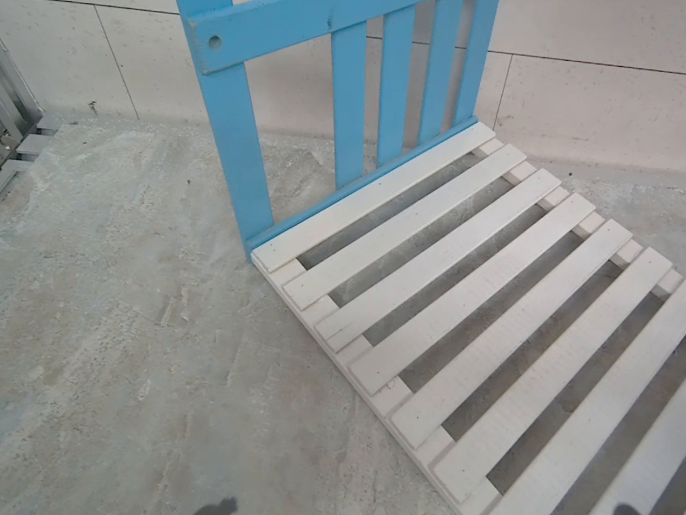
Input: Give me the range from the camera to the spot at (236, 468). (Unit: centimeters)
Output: 23.5 cm
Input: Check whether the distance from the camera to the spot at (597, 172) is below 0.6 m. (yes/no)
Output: yes
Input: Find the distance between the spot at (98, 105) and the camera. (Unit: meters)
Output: 0.423 m
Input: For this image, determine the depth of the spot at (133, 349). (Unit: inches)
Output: 10.9 in
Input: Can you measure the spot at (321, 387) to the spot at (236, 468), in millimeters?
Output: 54 mm
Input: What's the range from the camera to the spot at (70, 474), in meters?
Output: 0.240 m
